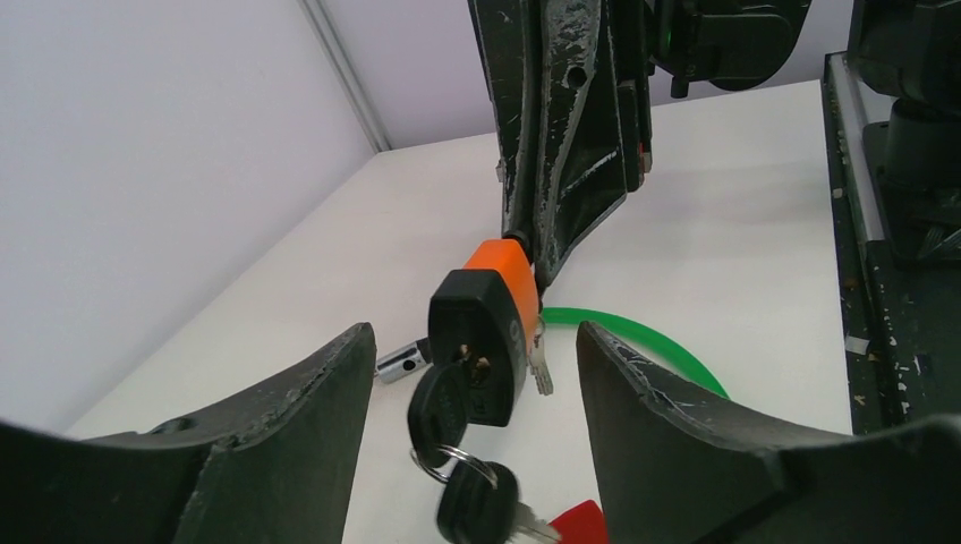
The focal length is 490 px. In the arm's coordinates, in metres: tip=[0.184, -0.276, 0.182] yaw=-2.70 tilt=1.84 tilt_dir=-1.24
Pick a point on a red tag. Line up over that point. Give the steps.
Red tag: at (578, 524)
Where the gripper would land: (475, 331)
Offset right in the picture ≈ -0.004 m
Offset up in the picture ≈ 0.020 m (measured parallel to the ground, though from here the point appears below the landing spot)
Picture right, in the arm's axes = (cos(yaw), sin(yaw)) = (cos(-2.70), sin(-2.70)) = (-0.904, -0.427)
Picture up, in the arm's axes = (-sin(yaw), cos(yaw)) = (0.427, -0.904)
Move = offset right * picture right + offset up * picture up = -0.004 * (-0.904, -0.427) + 0.020 * (0.427, -0.904) = (0.012, -0.016) m
Target = tip + move = (0.184, -0.276) + (0.012, -0.016) = (0.196, -0.292) m
Distance to move = sqrt(0.012^2 + (-0.016)^2) = 0.02000 m
Lined up already (within 0.02 m)? 0.02000 >= 0.02, so no
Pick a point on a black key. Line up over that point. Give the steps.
Black key: at (439, 401)
Where the gripper would land: (475, 331)
Offset right in the picture ≈ -0.005 m
Offset up in the picture ≈ -0.035 m
Picture right, in the arm's axes = (cos(yaw), sin(yaw)) = (cos(-2.70), sin(-2.70)) = (-0.904, -0.427)
Picture up, in the arm's axes = (-sin(yaw), cos(yaw)) = (0.427, -0.904)
Move = offset right * picture right + offset up * picture up = -0.005 * (-0.904, -0.427) + (-0.035) * (0.427, -0.904) = (-0.010, 0.034) m
Target = tip + move = (0.184, -0.276) + (-0.010, 0.034) = (0.174, -0.242) m
Distance to move = sqrt((-0.010)^2 + 0.034^2) = 0.035 m
Lined up already (within 0.02 m)? 0.035 >= 0.02, so no
